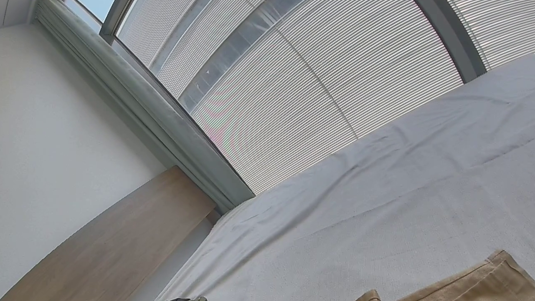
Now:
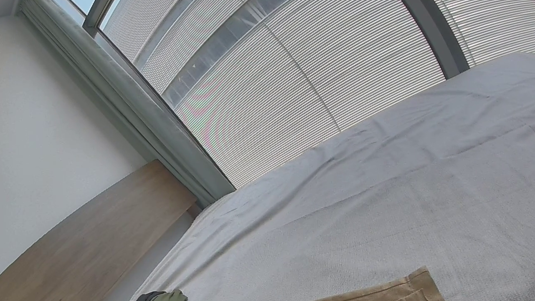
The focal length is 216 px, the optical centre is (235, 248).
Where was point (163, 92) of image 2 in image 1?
[178, 98]
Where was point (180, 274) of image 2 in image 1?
[203, 281]
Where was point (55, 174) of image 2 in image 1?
[76, 180]
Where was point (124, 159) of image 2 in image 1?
[143, 165]
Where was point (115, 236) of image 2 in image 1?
[136, 242]
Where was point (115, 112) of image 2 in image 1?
[134, 119]
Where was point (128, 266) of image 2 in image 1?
[148, 272]
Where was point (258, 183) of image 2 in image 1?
[278, 189]
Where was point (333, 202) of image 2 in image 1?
[360, 212]
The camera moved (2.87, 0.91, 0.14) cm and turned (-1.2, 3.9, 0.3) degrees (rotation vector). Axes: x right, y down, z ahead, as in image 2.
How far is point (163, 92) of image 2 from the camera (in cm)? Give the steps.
Match in image 1: (178, 98)
Lens distortion: too large to triangulate
Depth by eye ≈ 114.2 cm
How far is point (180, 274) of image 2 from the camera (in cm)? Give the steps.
Match in image 1: (203, 281)
Lens distortion: small
Without the rotation = (203, 281) rotated by (1.2, -3.9, -0.3) degrees = (188, 277)
Parallax in x = 188 - 180 = 8 px, too small to triangulate
Depth by eye ≈ 70.4 cm
